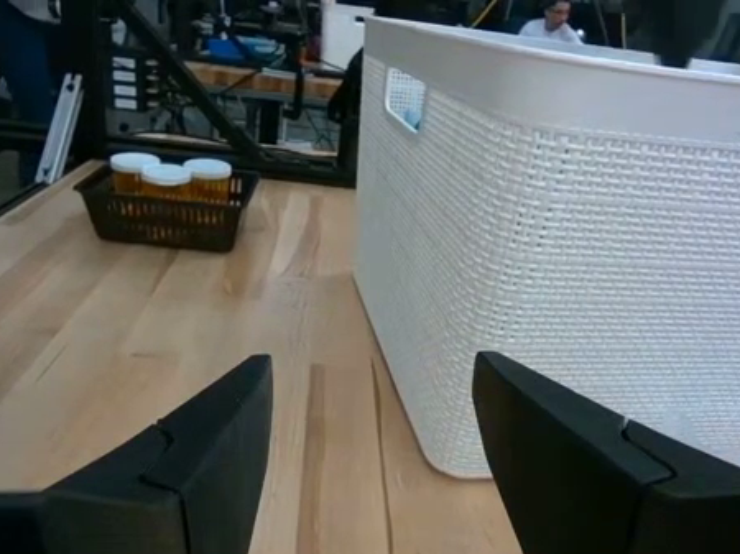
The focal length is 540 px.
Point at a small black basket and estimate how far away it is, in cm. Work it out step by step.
Position in the image: (189, 222)
Edges: (85, 206), (240, 212)
Span in pixels = sqrt((240 - 85)**2 + (212 - 206)**2) = 155 px
Actual span ~ 13.9 cm
Depth = focal length * actual span / span in pixels = 540 * 13.9 / 155 = 48.4 cm
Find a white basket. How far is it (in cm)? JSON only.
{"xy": [612, 199], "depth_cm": 20.5}
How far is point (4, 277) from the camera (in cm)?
43.2
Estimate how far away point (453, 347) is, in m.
0.251
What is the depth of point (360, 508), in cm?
27.8
